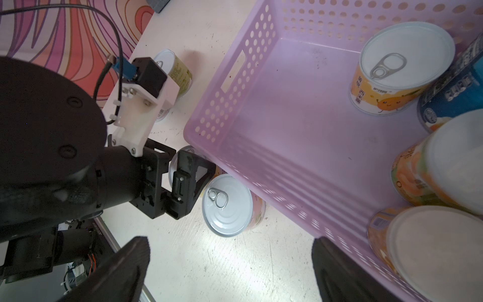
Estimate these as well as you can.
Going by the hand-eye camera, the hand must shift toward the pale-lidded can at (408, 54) up.
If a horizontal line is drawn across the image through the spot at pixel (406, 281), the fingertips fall above it.
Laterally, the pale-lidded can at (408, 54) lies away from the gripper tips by 18.8 centimetres to the right.
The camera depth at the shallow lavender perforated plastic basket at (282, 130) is 28.2 centimetres.
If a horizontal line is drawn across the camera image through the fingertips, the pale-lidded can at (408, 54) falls above it.
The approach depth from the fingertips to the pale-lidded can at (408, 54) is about 14.5 centimetres.
